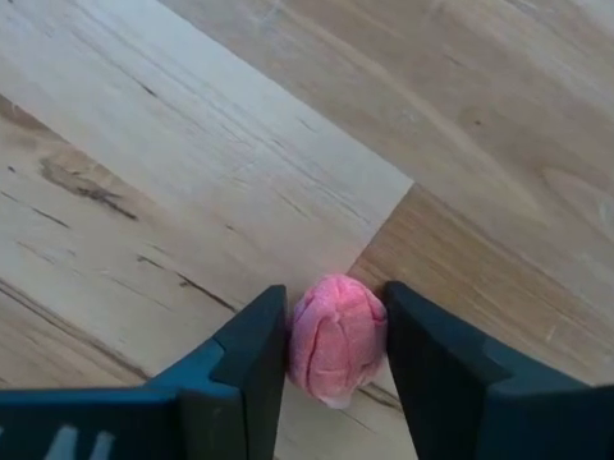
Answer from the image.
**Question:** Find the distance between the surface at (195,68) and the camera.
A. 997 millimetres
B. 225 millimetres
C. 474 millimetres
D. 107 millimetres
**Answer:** D.

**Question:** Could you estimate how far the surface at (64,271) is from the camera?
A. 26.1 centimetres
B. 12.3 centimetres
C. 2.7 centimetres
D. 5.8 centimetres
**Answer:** B.

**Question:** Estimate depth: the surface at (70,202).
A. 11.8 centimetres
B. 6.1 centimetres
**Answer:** A.

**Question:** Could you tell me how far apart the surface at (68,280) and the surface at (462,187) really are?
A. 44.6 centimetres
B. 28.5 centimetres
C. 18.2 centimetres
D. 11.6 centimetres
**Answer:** D.

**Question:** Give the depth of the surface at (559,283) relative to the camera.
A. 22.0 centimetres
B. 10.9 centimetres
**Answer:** B.

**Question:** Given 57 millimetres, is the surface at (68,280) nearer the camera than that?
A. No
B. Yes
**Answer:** A.

